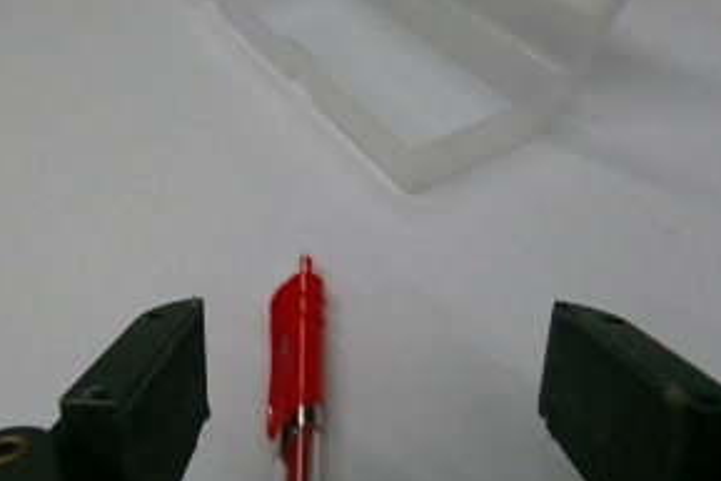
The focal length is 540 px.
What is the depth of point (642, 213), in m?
0.179
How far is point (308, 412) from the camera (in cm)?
13.6
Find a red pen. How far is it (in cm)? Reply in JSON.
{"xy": [298, 305], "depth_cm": 15.4}
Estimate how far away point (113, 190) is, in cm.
21.0
